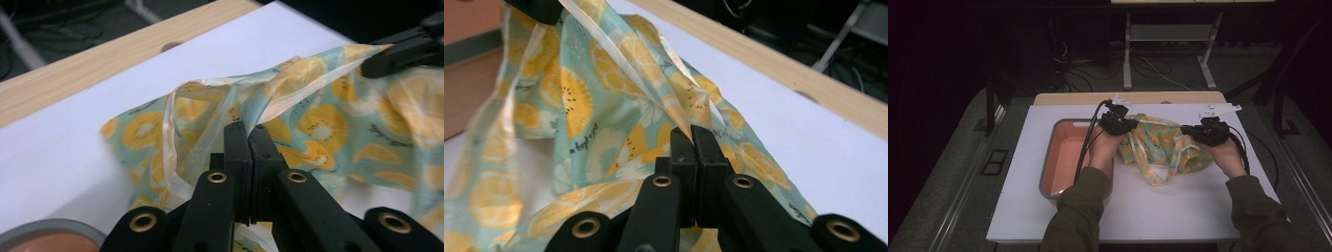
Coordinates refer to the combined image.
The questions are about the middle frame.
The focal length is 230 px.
Need the camera-distance difference: the surface at (812, 109) minus the surface at (729, 241). Measure in cm. Answer in JSON. Answer: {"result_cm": 21.7}
Assess if the surface at (819, 134) is at a larger distance from the camera than the surface at (463, 23). Answer in JSON. Answer: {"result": false}
Need the farther of the surface at (855, 171) and the surface at (883, 96) from the camera. Answer in JSON. Answer: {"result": "surface at (883, 96)"}
what depth is the surface at (861, 127) at
Measure in cm. Answer in JSON. Answer: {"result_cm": 26.9}
